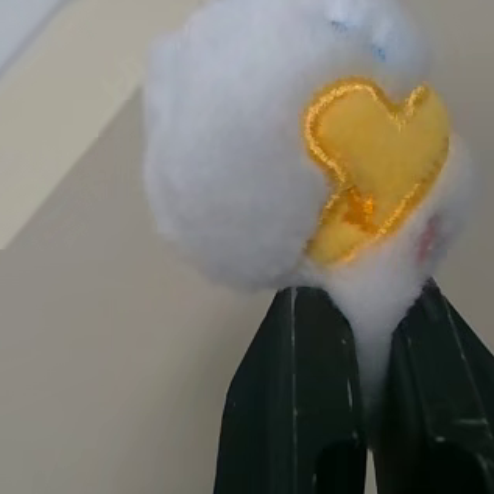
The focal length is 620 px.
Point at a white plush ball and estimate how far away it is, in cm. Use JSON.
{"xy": [298, 170], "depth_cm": 7.6}
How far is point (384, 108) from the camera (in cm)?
7.8
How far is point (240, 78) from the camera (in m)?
0.076
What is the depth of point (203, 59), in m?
0.079
